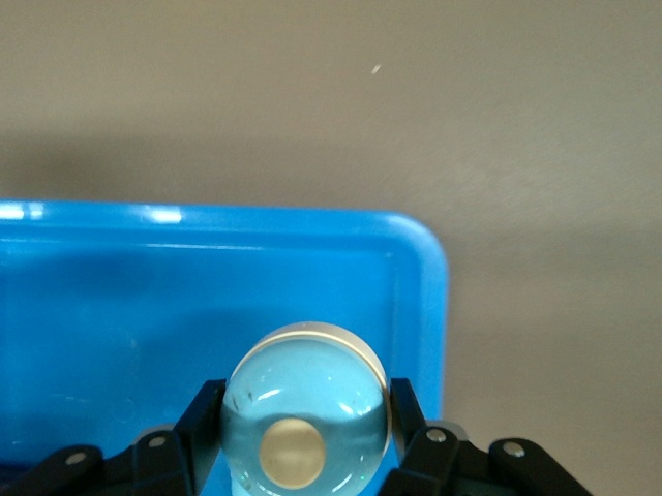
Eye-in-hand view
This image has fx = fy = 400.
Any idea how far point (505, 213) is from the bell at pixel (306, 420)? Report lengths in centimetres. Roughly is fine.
about 19 cm
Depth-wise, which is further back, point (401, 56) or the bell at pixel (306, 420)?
point (401, 56)
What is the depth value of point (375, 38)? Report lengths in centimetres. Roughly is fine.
about 25 cm
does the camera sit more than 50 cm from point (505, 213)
no
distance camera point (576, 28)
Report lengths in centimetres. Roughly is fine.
about 25 cm
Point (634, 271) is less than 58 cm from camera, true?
yes
